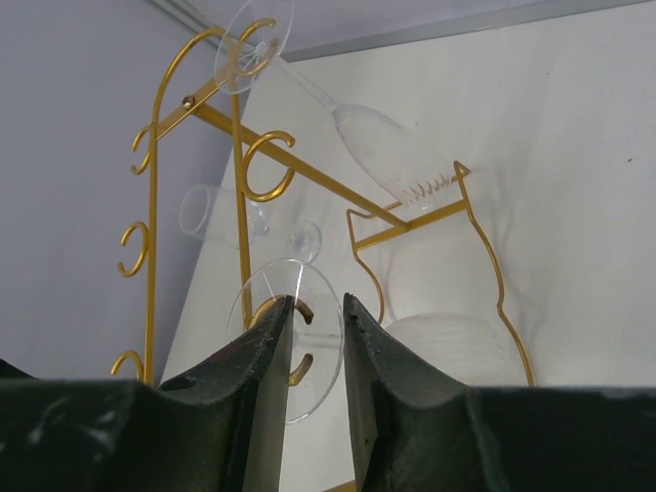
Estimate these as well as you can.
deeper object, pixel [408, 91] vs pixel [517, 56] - Pixel [408, 91].
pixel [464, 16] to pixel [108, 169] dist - 62.0 cm.
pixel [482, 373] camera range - 41.5 cm.
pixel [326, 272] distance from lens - 57.9 cm.
